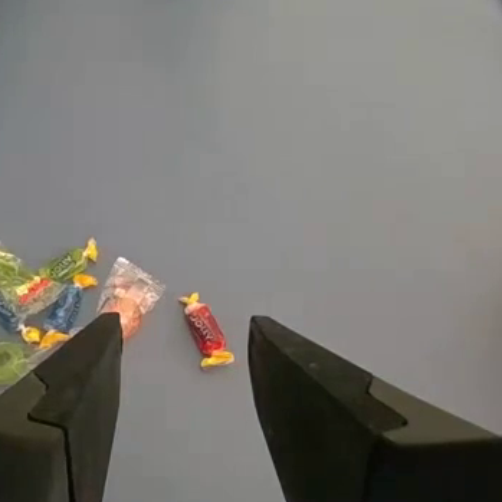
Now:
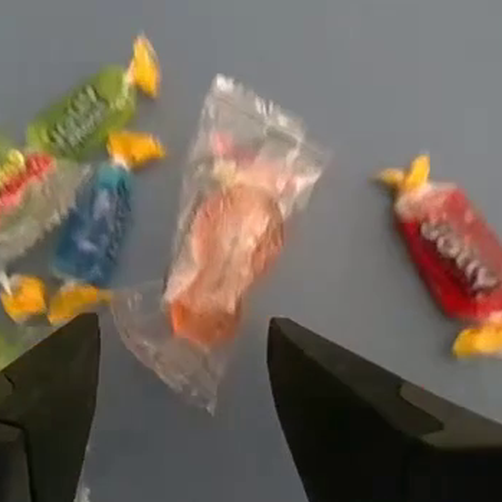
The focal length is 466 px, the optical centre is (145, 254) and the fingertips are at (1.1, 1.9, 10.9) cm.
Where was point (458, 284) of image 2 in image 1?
[201, 338]
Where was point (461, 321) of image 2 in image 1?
[204, 352]
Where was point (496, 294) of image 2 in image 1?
[214, 342]
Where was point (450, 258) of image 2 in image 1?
[198, 328]
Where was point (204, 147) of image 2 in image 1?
[111, 282]
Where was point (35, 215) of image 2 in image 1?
[42, 300]
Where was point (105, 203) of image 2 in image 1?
[71, 299]
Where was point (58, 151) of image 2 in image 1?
[53, 278]
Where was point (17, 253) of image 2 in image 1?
[33, 314]
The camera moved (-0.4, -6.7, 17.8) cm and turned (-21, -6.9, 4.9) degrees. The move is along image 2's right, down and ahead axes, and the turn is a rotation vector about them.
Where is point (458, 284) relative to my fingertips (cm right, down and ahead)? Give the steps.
In image 1: (201, 338)
Lens distortion: small
With the camera's turn undone = (201, 338) rotated by (21, 6.9, -4.9) degrees = (260, 157)
Shift in x = 260 - 458 = -198 px
Pixels from centre = 260 - 145 = 115 px
Depth = (focal length × move right - pixels from centre × move ahead) / shift = (466 × (-0.4) - 115 × 17.8) / (-198) = (-186.4 - 2047) / (-198) = -2233.4 / (-198) = 11.3 cm
Right of the camera = (x - centre x) × depth / focal length = (458 - 145) × 11.3 / 466 = 7.6 cm
Down from the camera = (y - centre y) × depth / focal length = (284 - 254) × 11.3 / 466 = 0.7 cm
From the fingertips = (right, down, depth) - fingertips = (7.6, 0.7, 11.3) - (1.1, 1.9, 10.9) = (6.5, -1.2, 0.4) cm
Between the fingers? no
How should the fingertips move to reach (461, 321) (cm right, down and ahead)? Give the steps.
In image 1: (204, 352)
Lens distortion: small
With the camera's turn undone = (204, 352) rotated by (21, 6.9, -4.9) degrees = (263, 171)
Shift in x = 263 - 461 = -198 px
Pixels from centre = 263 - 145 = 118 px
Depth = (focal length × move right - pixels from centre × move ahead) / shift = (466 × (-0.4) - 118 × 17.8) / (-198) = (-186.4 - 2100.4) / (-198) = -2286.8 / (-198) = 11.5 cm
Right of the camera = (x - centre x) × depth / focal length = (461 - 145) × 11.5 / 466 = 7.8 cm
Down from the camera = (y - centre y) × depth / focal length = (321 - 254) × 11.5 / 466 = 1.7 cm
From the fingertips = (right, down, depth) - fingertips = (7.8, 1.7, 11.5) - (1.1, 1.9, 10.9) = (6.7, -0.2, 0.6) cm
Between the fingers? no
